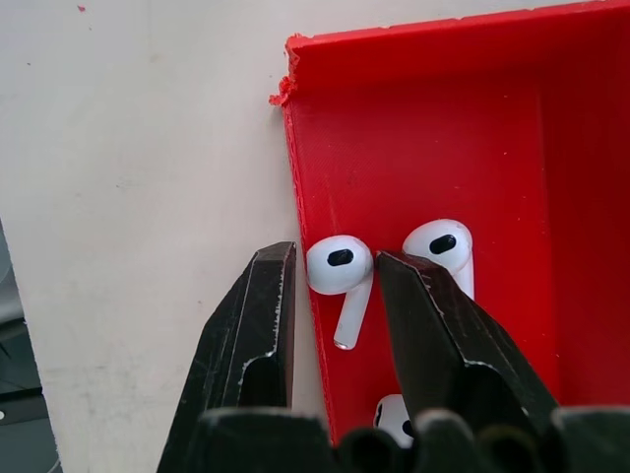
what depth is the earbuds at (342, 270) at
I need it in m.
around 0.098 m

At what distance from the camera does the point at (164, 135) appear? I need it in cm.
around 11.3 cm

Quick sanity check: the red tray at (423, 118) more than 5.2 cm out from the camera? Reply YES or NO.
YES

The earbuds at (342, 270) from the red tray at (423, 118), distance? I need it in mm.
around 48 mm

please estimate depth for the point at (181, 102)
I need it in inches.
around 4.4 in

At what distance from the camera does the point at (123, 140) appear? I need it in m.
around 0.113 m

